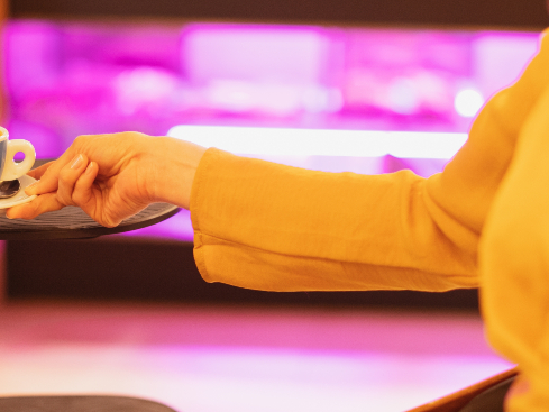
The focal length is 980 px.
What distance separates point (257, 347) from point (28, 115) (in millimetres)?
1001

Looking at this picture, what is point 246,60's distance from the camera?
310 centimetres

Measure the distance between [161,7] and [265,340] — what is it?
3.29 feet

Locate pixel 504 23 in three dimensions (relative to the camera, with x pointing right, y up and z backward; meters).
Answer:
(0.65, 0.52, -2.78)

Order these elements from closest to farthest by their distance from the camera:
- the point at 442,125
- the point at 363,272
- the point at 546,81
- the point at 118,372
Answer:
the point at 546,81
the point at 363,272
the point at 118,372
the point at 442,125

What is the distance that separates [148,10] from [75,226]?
1.97 meters

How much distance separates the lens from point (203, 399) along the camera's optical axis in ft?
8.07

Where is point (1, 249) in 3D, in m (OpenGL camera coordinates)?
(-0.84, -0.13, -2.97)

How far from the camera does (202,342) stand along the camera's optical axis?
2768 millimetres

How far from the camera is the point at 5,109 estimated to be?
9.58 ft

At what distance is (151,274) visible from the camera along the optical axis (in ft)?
9.84

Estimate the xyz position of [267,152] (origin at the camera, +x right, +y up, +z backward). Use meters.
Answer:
(-0.02, 0.17, -3.01)

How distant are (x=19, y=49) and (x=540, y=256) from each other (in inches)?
99.4

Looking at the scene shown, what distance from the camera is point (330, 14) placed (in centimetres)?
281

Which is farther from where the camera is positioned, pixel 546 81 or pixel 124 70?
pixel 124 70

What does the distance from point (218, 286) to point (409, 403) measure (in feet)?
2.69

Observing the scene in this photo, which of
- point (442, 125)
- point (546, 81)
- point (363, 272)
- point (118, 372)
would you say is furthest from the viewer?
point (442, 125)

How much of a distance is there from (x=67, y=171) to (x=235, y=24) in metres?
1.94

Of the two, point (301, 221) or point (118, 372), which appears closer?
point (301, 221)

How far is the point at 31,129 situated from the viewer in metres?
3.02

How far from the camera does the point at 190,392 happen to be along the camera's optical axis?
249cm

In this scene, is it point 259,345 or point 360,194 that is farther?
point 259,345

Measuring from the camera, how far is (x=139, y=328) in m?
2.84
